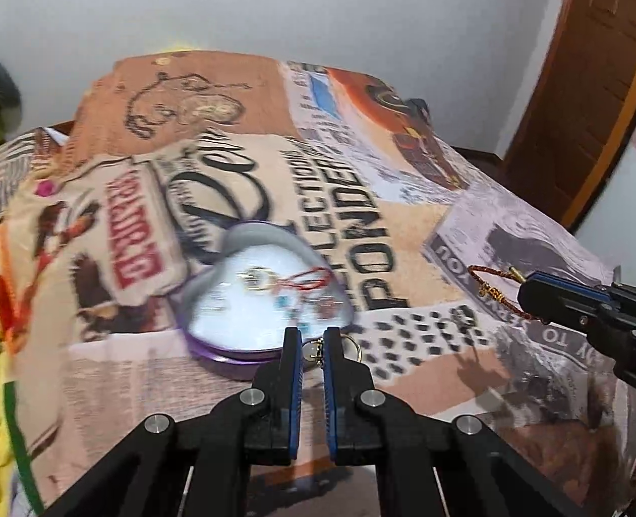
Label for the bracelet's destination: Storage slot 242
**Quick one: depth of the surface at [399, 189]? Reply in plain English.**
From the lens, the surface at [399, 189] is about 32.2 centimeters away.

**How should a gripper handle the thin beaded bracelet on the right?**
Grip it gently and lift it slowly so the thin band and its beads aren't pulled or crushed.

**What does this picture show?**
Black robotic grippers are working with small pieces of jewelry around a heart-shaped container on a printed fabric surface.

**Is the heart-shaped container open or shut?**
It is open, with small pieces of jewelry visible inside.

**Which of these two is further from the camera: the surface at [477, 419], the surface at [141, 357]? Reply in plain English.**
Comparing the surface at [141, 357] and the surface at [477, 419], the more distant object is the surface at [141, 357].

**How far away does the surface at [259, 460] sit from the point where this was shot? Reply in plain English.**
From where the picture was taken, the surface at [259, 460] is about 6.5 centimeters away.

**How big is the depth gap between the surface at [497, 52] and the bedspread at pixel [414, 236]? Reply in plain English.**
How much farther the surface at [497, 52] is than the bedspread at pixel [414, 236] from the camera: 107.7 centimeters.

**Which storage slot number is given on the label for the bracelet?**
The label gives storage slot 242.

